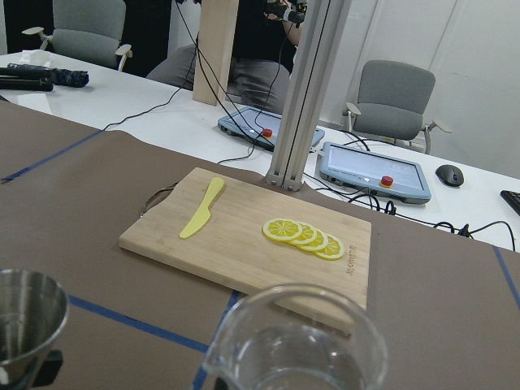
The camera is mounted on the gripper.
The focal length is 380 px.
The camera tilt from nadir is 58°.
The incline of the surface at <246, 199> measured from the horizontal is 1°.
